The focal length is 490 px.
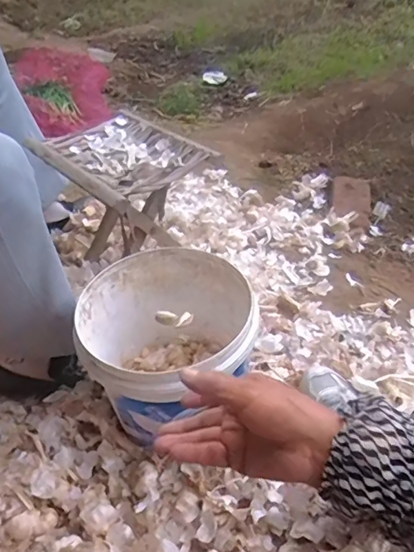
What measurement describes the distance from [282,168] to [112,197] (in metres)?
0.882

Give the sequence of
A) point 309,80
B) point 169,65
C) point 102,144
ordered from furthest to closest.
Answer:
point 169,65, point 309,80, point 102,144

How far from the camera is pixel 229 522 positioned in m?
0.689

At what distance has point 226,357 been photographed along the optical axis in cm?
65.3

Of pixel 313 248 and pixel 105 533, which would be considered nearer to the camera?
pixel 105 533

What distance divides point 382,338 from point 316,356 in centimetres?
15.0

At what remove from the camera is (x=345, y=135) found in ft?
4.900

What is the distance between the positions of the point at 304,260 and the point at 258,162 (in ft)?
1.881

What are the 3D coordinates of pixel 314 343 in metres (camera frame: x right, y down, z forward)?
(0.207, 0.130, 0.935)

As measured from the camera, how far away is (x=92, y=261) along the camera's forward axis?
3.608 feet

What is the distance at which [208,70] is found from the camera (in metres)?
2.223

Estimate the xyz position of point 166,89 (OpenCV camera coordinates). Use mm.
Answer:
(-169, -786, 2108)

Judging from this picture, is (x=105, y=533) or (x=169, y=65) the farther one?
(x=169, y=65)

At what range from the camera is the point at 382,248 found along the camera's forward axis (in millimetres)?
1274

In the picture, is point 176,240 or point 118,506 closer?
point 118,506

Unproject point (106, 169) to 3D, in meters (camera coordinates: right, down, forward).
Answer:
(-0.185, -0.196, 0.924)

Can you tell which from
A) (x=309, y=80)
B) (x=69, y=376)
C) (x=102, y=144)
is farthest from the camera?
(x=309, y=80)

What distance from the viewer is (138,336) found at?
0.901 metres

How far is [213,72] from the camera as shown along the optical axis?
7.248ft

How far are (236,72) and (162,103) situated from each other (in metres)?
0.465

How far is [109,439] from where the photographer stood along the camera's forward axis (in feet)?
2.644

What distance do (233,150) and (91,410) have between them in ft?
3.379

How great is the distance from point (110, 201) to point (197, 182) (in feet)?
1.889
